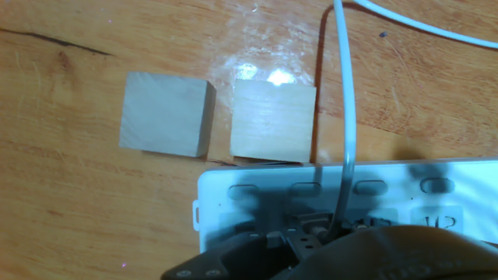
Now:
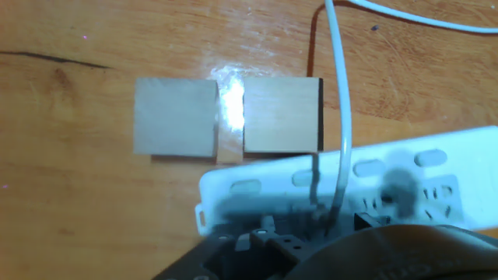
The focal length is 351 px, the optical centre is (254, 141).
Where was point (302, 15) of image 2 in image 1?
[308, 16]
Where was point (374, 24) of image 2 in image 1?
[383, 30]
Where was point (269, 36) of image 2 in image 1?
[272, 35]
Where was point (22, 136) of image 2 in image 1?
[22, 115]
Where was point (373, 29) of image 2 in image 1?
[381, 35]
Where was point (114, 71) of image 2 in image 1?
[115, 58]
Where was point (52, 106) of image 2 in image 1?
[53, 89]
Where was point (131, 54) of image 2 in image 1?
[132, 43]
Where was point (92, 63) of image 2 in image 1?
[94, 49]
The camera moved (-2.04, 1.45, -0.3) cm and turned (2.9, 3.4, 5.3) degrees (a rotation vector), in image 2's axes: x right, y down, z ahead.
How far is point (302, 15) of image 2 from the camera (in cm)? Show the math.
In image 1: (308, 16)
Lens distortion: small
Corrected for the turn = (308, 16) rotated by (-2.9, -3.4, -5.3) degrees = (275, 33)
Disparity in x = 275 - 302 = -27 px
Pixels from centre = 275 - 254 = 21 px
Depth = (focal length * move right - pixels from centre * move ahead) / disparity = (351 * (-2.04) - 21 * (-0.3)) / (-27) = (-716.04 - (-6.3)) / (-27) = -709.74 / (-27) = 26.3 cm
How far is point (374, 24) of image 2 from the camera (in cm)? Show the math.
In image 1: (383, 30)
Lens distortion: small
Corrected for the turn = (383, 30) rotated by (-2.9, -3.4, -5.3) degrees = (349, 41)
Disparity in x = 349 - 374 = -25 px
Pixels from centre = 349 - 254 = 95 px
Depth = (focal length * move right - pixels from centre * move ahead) / disparity = (351 * (-2.04) - 95 * (-0.3)) / (-25) = (-716.04 - (-28.5)) / (-25) = -687.54 / (-25) = 27.5 cm
